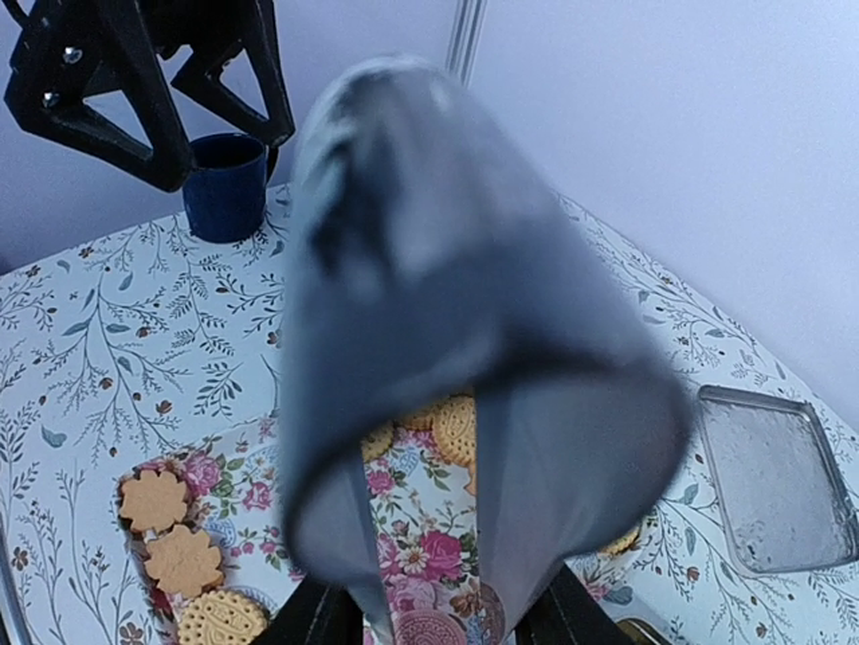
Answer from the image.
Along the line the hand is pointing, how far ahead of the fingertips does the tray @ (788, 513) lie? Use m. 0.123 m
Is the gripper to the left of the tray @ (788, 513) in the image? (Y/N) Y
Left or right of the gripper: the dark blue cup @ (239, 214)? Left
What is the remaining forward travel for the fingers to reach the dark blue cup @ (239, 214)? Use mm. 347 mm
